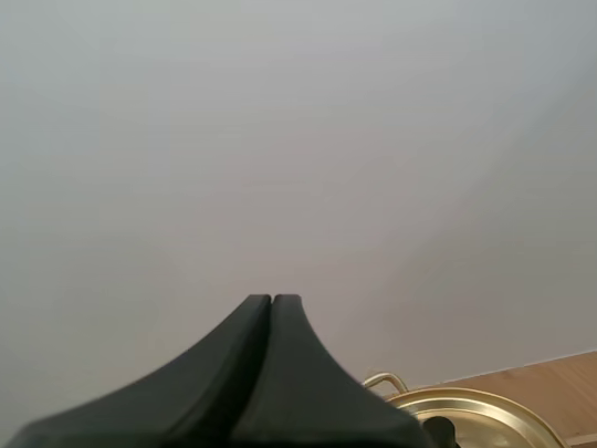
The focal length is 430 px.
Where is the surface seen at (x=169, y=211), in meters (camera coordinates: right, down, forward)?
(-0.142, -0.014, 0.482)

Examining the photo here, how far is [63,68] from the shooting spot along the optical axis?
45.0 centimetres

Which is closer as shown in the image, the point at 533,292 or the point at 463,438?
the point at 463,438

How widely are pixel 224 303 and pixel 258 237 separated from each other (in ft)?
0.290

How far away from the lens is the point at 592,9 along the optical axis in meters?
0.423

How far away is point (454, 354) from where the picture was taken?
510 millimetres

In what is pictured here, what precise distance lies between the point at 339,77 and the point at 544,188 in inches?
10.20

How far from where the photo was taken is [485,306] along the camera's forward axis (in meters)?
0.496

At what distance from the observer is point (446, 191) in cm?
46.9

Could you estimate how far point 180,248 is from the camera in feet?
1.612

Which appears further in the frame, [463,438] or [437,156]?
[437,156]

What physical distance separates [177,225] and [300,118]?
7.06 inches

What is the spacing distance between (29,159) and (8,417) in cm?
31.7

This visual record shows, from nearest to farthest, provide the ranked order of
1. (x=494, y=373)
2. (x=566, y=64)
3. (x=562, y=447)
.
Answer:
(x=562, y=447) < (x=566, y=64) < (x=494, y=373)

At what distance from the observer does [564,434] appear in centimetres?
39.6

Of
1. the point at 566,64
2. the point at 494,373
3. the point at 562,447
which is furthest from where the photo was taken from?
the point at 494,373

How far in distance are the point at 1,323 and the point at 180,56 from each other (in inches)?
14.66

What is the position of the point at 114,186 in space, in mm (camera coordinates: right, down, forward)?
(-201, -42, 478)

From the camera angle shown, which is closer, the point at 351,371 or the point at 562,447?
the point at 562,447

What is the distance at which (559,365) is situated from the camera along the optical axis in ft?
1.612

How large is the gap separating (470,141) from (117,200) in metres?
0.392

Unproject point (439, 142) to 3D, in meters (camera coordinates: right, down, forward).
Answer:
(0.153, -0.089, 0.457)

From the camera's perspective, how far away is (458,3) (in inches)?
16.76
